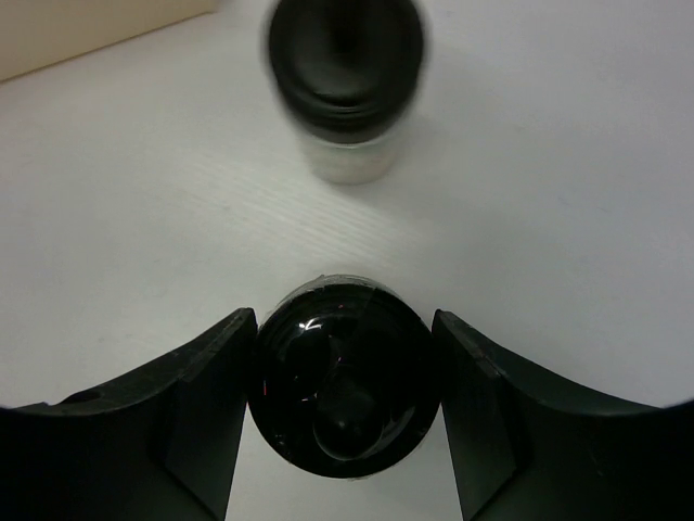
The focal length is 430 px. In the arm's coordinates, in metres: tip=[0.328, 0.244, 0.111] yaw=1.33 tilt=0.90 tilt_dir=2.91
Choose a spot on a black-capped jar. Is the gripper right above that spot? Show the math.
Black-capped jar: pixel (345, 396)
Where the gripper would land: (343, 318)
Error right in the image ≈ 0.001 m
Error up in the image ≈ -0.015 m
Image right, in the arm's axes = (cos(yaw), sin(yaw)) = (cos(1.33), sin(1.33)) = (0.238, 0.971)
Image up, in the arm's axes = (-sin(yaw), cos(yaw)) = (-0.971, 0.238)
Move = error right × image right + error up × image up = 0.001 × (0.238, 0.971) + (-0.015) × (-0.971, 0.238) = (0.015, -0.003) m
Goal = tip + move = (0.328, 0.244) + (0.015, -0.003) = (0.343, 0.241) m
Distance to move = √(0.015² + (-0.003)²) = 0.015 m
Lined up (within 0.02 m)? 0.015 < 0.02, so yes
